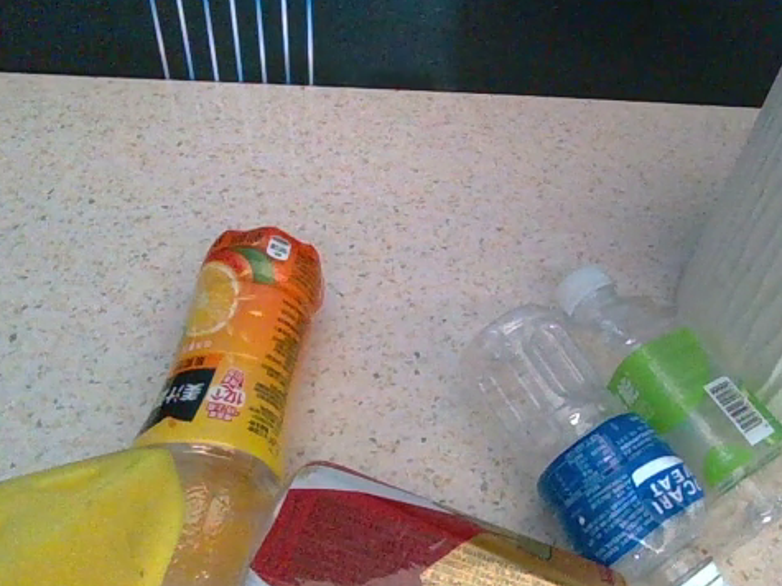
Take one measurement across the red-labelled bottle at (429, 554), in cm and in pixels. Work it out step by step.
Actual size ~ 12.1 cm
Endpoints: (256, 554), (575, 554)
Size in pixels = 575 - 256 = 319 px
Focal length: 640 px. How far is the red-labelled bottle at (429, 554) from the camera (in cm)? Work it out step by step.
Depth = focal length * actual size / size in pixels = 640 * 12.1 / 319 = 24.3 cm
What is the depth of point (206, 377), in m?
0.270
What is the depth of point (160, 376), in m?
0.331
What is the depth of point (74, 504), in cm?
7.3
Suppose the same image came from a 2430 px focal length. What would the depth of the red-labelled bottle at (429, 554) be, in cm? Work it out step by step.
Depth = focal length * actual size / size in pixels = 2430 * 12.1 / 319 = 92.2 cm
